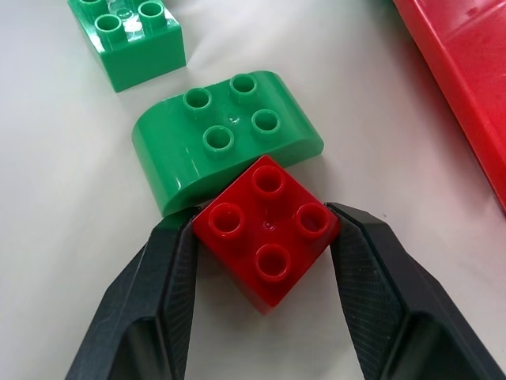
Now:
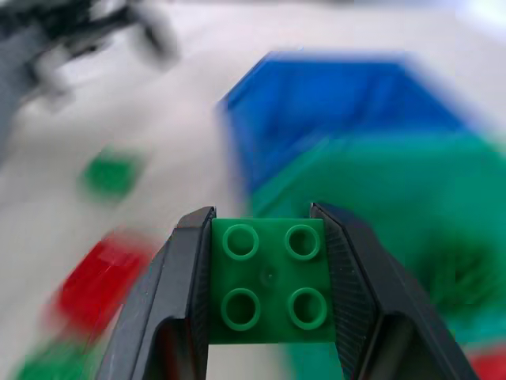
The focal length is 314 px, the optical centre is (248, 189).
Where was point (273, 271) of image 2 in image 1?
moved
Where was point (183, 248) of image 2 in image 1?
on the gripper
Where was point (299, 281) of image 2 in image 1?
moved
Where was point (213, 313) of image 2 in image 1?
on the gripper
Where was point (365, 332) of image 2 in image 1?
on the gripper
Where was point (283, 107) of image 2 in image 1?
out of view
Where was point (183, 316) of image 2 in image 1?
on the gripper
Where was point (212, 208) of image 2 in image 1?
on the gripper
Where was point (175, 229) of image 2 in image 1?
on the gripper
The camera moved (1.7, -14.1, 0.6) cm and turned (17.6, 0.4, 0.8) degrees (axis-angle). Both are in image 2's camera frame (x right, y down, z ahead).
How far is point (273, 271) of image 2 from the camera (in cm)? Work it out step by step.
Match in image 1: it moved, so can't triangulate
Depth ≈ 8.1 cm
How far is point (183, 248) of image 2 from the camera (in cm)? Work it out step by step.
Match in image 1: it moves with the camera, so can't triangulate
Depth ≈ 7.1 cm
